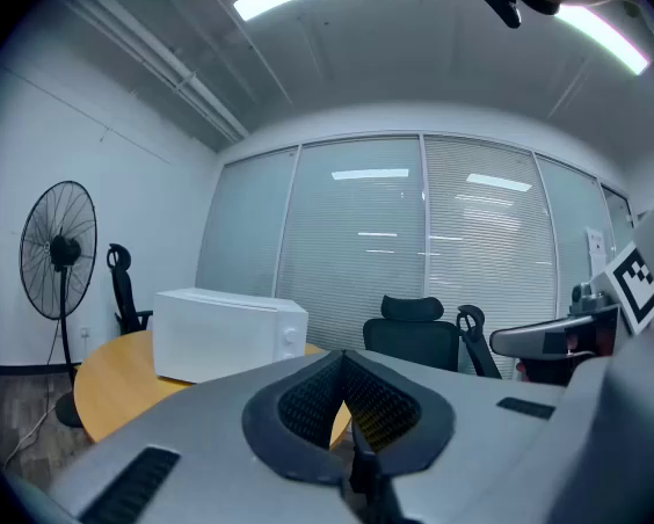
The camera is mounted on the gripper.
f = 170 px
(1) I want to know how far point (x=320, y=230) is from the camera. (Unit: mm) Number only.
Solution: 1301
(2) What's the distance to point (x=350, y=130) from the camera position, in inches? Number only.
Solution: 54.4
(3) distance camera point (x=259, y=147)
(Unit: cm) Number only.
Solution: 172.6
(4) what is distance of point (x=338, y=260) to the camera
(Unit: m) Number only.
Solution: 1.216
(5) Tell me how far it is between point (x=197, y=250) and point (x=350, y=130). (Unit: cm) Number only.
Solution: 201.0
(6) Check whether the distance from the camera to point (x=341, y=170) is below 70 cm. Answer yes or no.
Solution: No.
